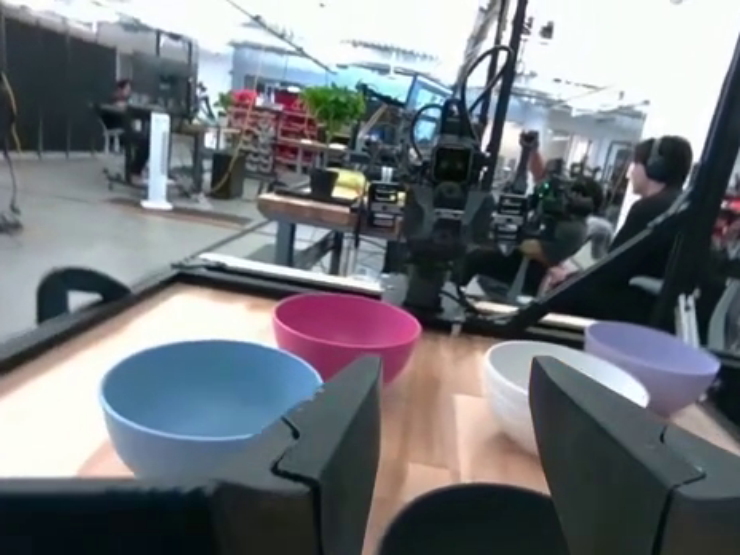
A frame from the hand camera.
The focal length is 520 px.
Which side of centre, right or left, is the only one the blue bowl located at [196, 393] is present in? left
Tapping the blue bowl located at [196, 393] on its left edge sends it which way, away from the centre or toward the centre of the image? toward the centre
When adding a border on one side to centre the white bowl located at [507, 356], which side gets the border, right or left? right
